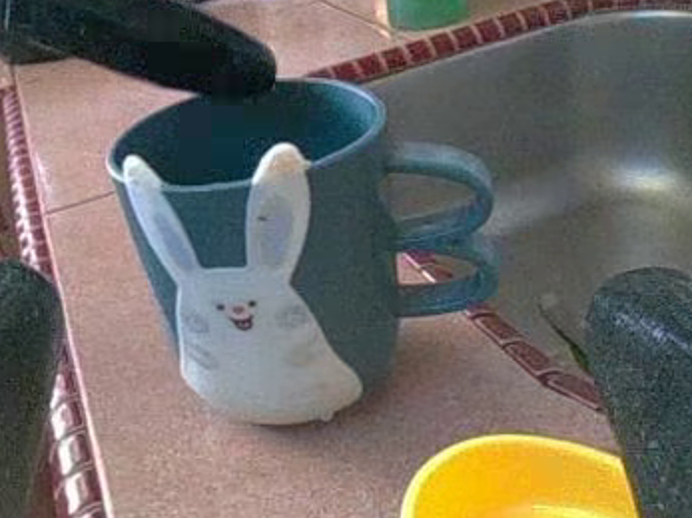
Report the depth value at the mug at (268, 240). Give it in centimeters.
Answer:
The distance between the lens and the mug at (268, 240) is 20.6 cm.
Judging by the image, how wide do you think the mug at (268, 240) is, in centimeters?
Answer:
For the mug at (268, 240), the width is 10.0 cm.
